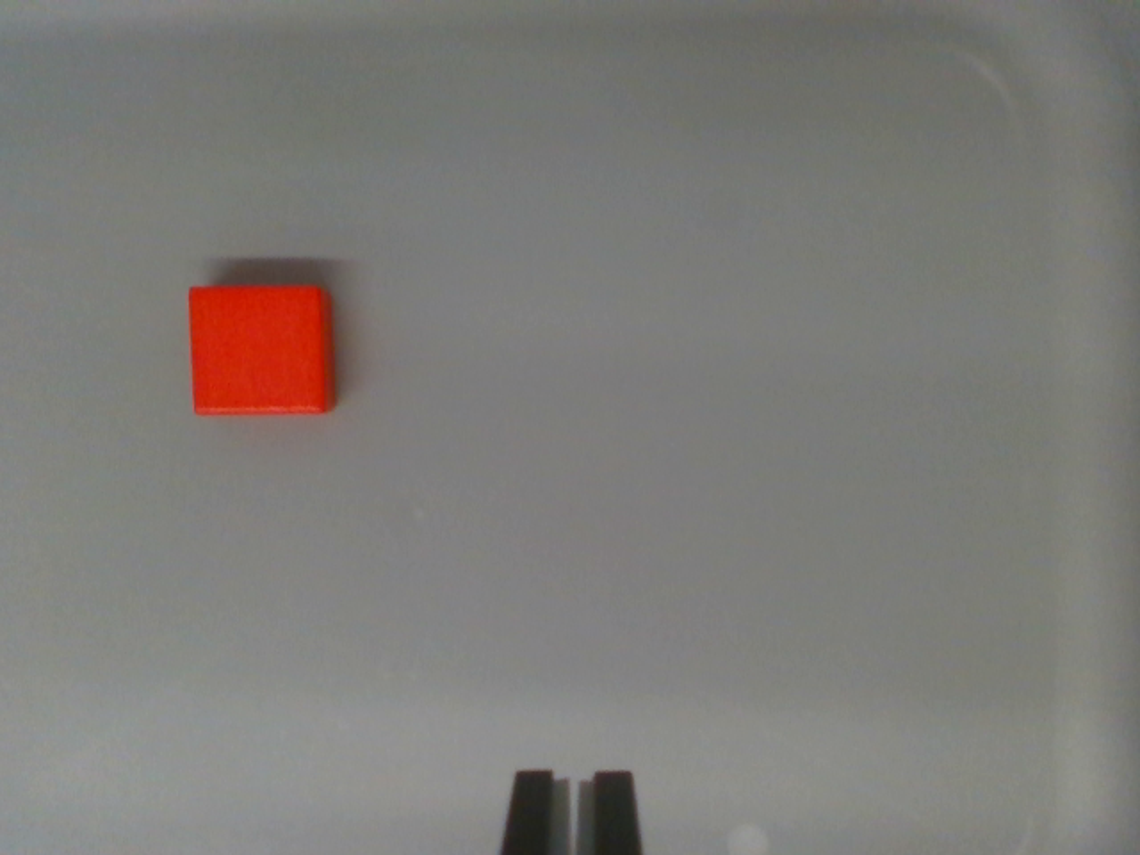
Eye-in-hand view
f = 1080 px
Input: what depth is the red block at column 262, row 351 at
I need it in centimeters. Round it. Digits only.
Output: 38
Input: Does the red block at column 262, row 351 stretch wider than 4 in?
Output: No
